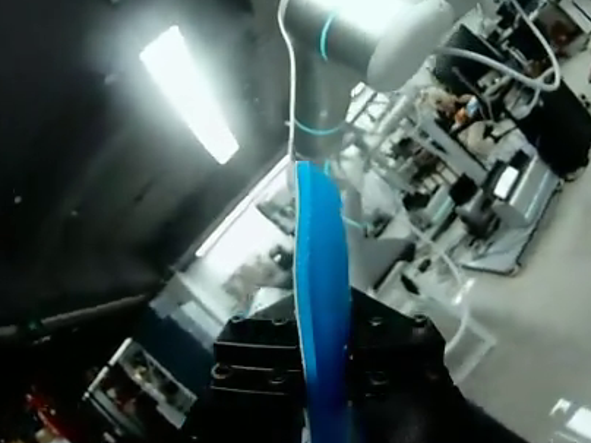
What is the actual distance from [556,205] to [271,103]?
12.237 feet

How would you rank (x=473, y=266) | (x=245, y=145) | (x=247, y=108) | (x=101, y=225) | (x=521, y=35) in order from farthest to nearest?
(x=245, y=145)
(x=247, y=108)
(x=101, y=225)
(x=521, y=35)
(x=473, y=266)

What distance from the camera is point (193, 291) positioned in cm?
539.5

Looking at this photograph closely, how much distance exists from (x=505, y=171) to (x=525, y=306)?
817 millimetres

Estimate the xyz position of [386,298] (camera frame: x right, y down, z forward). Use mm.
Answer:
(369, 328, 1215)

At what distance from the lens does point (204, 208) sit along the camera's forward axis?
5372 mm

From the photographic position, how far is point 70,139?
2247 millimetres

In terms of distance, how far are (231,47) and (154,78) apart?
1.626 meters

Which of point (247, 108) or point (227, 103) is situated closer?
point (227, 103)

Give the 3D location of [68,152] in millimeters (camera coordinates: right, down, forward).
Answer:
(-2197, -556, 2315)

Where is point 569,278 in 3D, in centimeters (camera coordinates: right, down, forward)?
(123.5, 32.0, 99.0)

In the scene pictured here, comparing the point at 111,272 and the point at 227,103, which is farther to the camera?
the point at 111,272

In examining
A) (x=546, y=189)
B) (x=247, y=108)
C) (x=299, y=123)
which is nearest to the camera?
(x=299, y=123)

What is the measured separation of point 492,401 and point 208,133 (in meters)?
2.880

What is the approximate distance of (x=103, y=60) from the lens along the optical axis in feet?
6.281

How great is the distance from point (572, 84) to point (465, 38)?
5.268ft

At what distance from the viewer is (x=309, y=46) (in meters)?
0.324

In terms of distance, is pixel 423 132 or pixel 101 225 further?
pixel 101 225

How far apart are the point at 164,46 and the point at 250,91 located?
8.189ft

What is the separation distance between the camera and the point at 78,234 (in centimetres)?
322.4

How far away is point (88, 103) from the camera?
2.130 metres

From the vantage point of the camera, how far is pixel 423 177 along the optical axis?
3577 millimetres

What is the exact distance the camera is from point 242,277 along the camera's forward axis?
5277 millimetres
